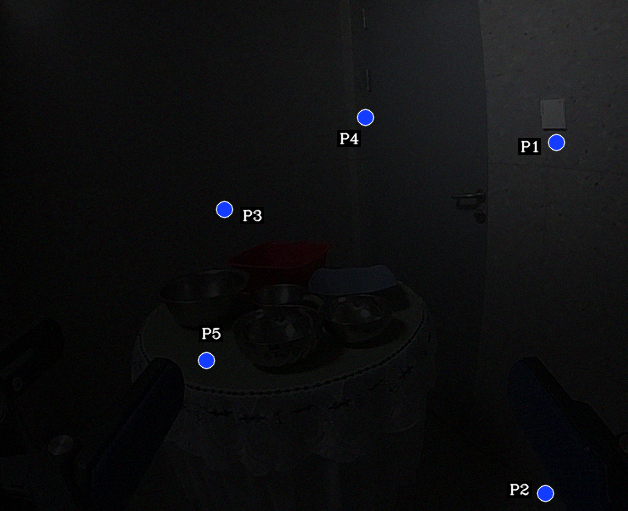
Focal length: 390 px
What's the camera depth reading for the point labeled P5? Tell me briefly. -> Somewhere near 0.71 metres.
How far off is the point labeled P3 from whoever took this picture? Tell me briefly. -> It's about 2.09 metres away.
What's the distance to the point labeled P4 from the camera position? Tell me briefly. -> That's 2.27 metres.
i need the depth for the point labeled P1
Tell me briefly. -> Close to 1.11 metres.
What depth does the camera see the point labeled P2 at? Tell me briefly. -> The camera is 1.27 metres from the point labeled P2.
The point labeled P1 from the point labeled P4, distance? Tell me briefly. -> ~1.34 metres
